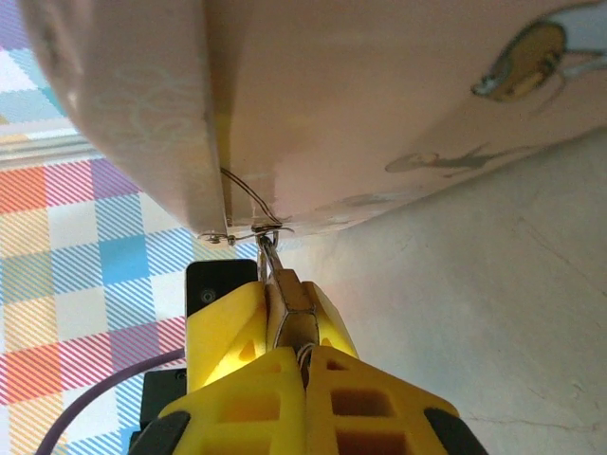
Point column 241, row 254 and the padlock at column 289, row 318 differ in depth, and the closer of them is the padlock at column 289, row 318.
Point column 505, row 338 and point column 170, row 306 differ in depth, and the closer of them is point column 505, row 338.
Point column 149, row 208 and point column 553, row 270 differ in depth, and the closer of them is point column 553, row 270.
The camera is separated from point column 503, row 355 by 12.9 centimetres.
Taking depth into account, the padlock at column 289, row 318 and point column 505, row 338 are 8.1 centimetres apart.
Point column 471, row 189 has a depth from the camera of 13.0 centimetres.
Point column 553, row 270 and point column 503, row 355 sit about 4.3 centimetres from each other.
